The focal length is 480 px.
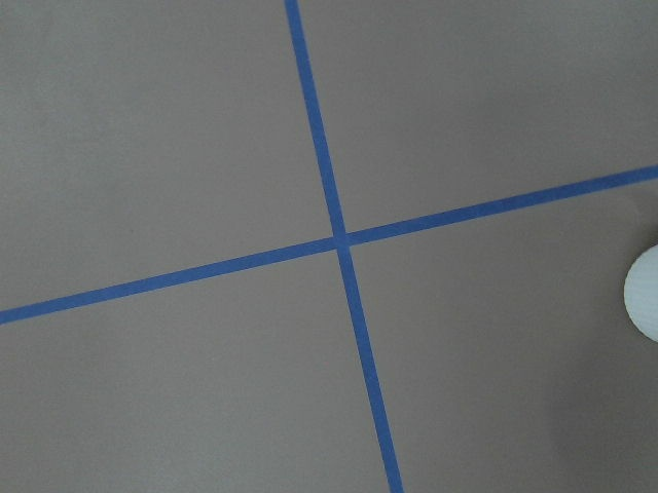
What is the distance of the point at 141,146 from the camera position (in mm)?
375

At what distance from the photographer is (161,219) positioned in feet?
1.23

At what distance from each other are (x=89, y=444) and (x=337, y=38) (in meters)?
0.37

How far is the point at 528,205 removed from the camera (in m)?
0.35

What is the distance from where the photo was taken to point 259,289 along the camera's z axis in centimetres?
36.8

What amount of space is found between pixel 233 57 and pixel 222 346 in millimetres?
225

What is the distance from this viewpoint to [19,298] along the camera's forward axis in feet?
1.25

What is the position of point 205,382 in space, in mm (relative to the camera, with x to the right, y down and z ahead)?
(-96, 103, 370)

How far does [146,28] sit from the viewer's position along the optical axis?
37.6 centimetres

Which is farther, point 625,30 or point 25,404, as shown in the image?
point 25,404

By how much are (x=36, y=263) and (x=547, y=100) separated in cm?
41.5

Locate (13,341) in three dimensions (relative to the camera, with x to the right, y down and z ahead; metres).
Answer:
(-0.253, 0.074, 0.381)

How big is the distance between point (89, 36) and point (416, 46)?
0.846 ft

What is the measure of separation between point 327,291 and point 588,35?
0.27m

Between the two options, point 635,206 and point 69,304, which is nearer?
point 635,206

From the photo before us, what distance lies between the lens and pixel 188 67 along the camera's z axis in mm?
373

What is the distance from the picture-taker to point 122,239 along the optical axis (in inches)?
14.80

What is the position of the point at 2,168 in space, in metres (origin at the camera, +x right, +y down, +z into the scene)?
(-0.263, -0.065, 0.383)

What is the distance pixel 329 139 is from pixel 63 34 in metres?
0.23

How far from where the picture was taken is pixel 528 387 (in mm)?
354
